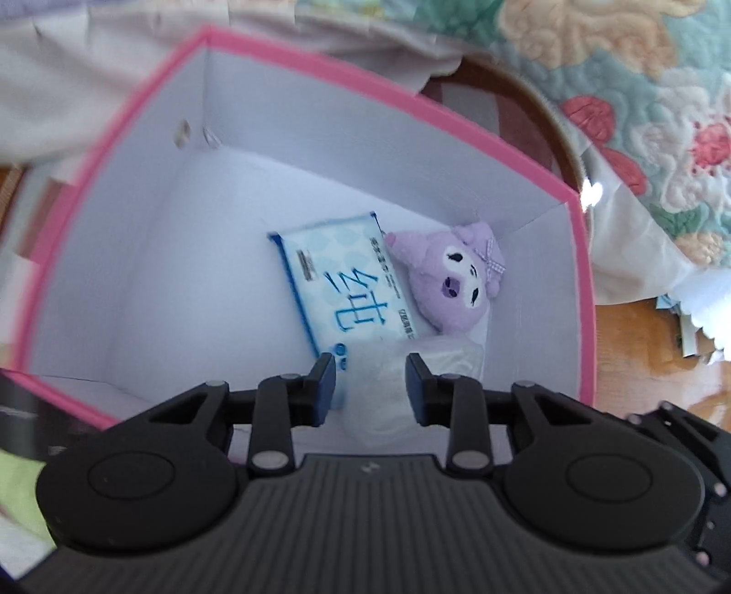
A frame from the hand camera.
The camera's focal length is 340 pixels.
> Give me the range from the camera to the pink box @ (457, 123).
19.0 cm.
> Camera-to-white translucent packet @ (388, 403) range?
19.3 cm.
> I wonder if the surface at (335, 446) is further away from the camera than the purple plush toy @ (453, 278). Answer yes or no.
No.
> What's the 3D distance the pink box @ (457, 123) to the white translucent packet @ (388, 403)?
17.5 cm.
> please estimate depth for the blue tissue pack @ (348, 292)
22.1 cm.
